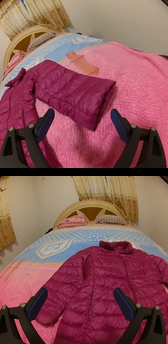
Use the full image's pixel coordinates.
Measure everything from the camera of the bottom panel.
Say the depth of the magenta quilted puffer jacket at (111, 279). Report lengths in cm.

27.1 cm

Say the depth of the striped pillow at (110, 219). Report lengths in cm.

134.5 cm

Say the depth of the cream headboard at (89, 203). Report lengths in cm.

147.5 cm

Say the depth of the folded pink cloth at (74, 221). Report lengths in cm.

136.1 cm

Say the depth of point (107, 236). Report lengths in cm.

75.6 cm

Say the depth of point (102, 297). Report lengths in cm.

22.3 cm

